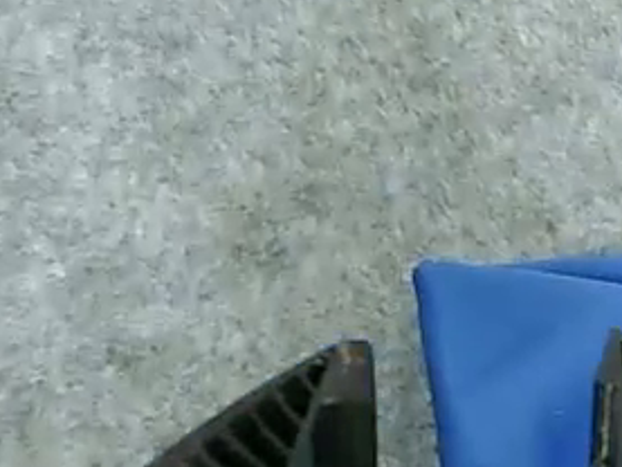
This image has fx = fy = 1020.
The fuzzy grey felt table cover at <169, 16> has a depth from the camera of 24.1 centimetres.
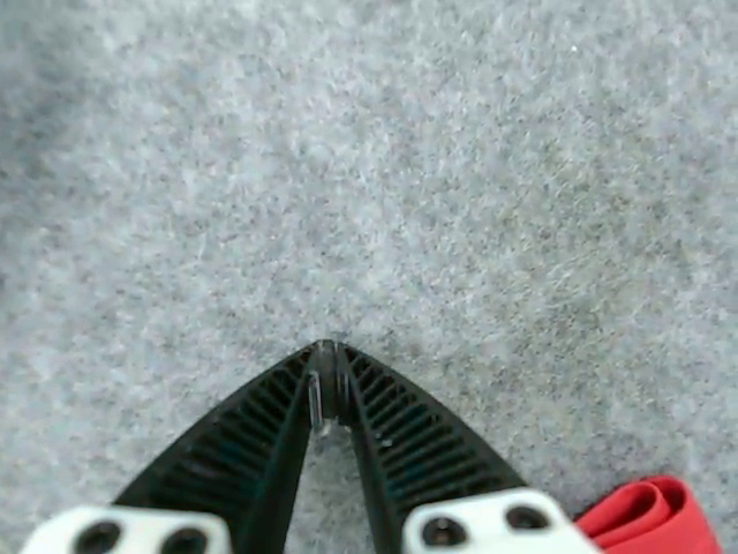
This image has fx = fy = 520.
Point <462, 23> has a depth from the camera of 13.4 centimetres.
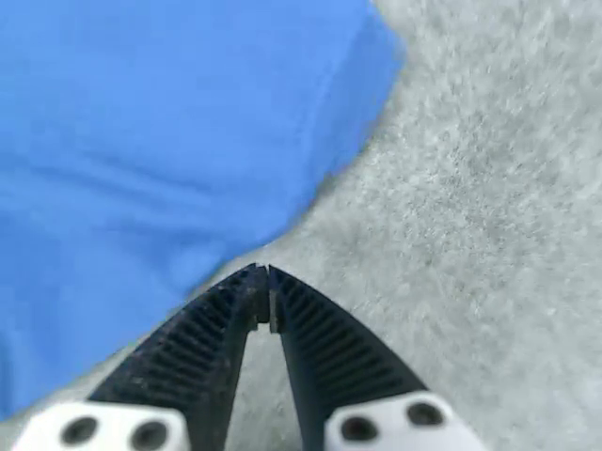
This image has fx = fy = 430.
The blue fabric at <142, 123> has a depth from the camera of 15.5 centimetres.
